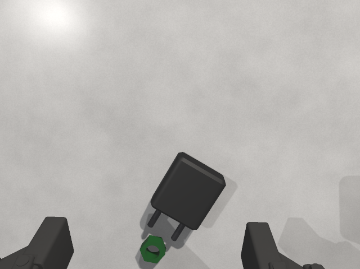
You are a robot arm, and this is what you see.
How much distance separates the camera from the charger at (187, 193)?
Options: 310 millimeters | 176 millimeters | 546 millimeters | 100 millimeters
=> 176 millimeters
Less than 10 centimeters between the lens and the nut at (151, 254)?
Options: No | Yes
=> No
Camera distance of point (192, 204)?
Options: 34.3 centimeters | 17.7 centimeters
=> 17.7 centimeters
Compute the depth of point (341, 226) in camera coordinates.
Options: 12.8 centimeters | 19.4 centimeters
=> 19.4 centimeters
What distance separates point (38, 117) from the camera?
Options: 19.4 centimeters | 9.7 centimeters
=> 19.4 centimeters
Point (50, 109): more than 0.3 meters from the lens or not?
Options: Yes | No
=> No
